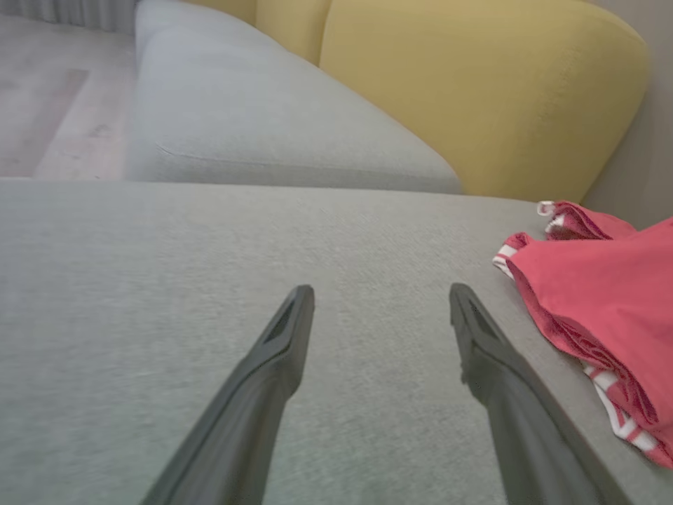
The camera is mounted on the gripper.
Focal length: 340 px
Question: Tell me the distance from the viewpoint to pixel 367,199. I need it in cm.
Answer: Around 35.8 cm.

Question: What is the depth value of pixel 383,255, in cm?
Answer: Somewhere near 25.3 cm.

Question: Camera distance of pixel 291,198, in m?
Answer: Its depth is about 0.325 m.

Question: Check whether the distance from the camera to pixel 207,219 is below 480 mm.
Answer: yes

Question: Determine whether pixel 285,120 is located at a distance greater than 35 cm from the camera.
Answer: yes

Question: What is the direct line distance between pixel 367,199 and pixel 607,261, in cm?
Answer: ~22.0 cm

